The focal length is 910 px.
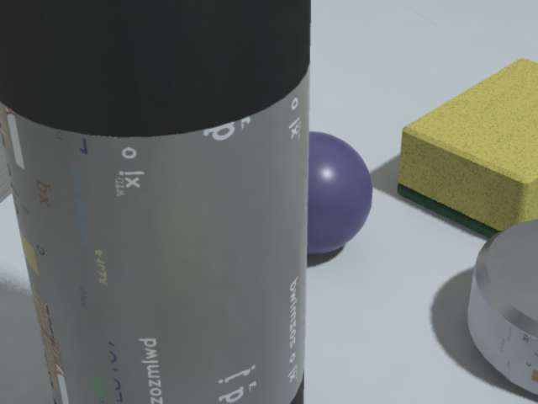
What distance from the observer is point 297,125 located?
0.24m

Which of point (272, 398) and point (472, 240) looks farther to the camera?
point (472, 240)

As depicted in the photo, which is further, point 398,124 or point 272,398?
point 398,124

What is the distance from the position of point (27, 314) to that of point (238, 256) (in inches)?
7.24

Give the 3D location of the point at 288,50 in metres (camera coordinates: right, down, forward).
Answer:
(0.005, -0.038, 0.229)

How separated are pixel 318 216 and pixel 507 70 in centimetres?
16.9

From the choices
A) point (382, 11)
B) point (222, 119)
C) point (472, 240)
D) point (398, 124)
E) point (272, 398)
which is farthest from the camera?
point (382, 11)

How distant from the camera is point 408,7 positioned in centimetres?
67.6

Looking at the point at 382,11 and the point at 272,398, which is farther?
the point at 382,11

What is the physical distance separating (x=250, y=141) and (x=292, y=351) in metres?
0.09

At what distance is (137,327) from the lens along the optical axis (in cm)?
25.2

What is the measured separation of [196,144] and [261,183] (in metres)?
0.03

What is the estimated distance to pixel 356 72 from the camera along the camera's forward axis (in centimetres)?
58.9

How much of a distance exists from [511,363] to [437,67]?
28.4 cm

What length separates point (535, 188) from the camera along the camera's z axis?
42.0cm

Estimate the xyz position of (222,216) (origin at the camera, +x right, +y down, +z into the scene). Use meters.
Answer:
(-0.012, 0.004, 0.237)

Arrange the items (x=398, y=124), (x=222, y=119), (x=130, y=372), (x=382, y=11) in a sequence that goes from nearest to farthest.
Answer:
(x=222, y=119) → (x=130, y=372) → (x=398, y=124) → (x=382, y=11)

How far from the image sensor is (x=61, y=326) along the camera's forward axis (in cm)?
26.6

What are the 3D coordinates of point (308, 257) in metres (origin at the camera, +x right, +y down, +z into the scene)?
(0.019, 0.026, 0.431)

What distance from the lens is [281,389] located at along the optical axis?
0.29 m

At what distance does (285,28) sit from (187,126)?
0.03 metres

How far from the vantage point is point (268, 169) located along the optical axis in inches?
9.44

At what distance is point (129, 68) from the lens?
0.682ft
